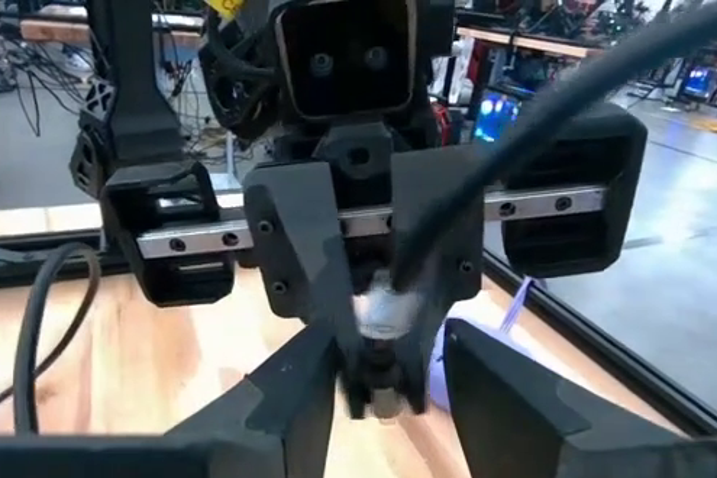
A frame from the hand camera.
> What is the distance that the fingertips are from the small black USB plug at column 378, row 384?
0.4in
